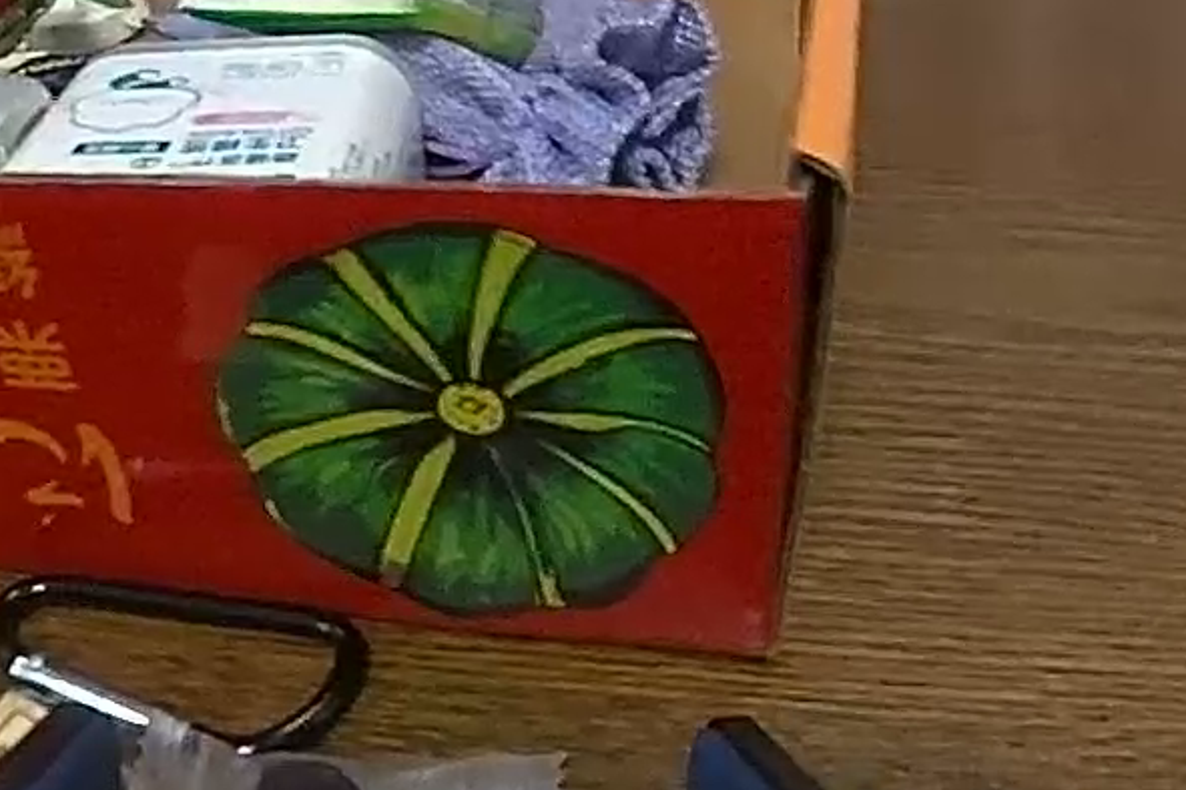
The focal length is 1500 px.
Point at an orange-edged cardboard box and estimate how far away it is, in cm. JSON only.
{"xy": [520, 408], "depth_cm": 16.7}
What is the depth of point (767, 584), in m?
0.177
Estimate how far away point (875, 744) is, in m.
0.175
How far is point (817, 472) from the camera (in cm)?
21.5
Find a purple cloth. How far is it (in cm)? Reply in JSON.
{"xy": [609, 101], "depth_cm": 24.2}
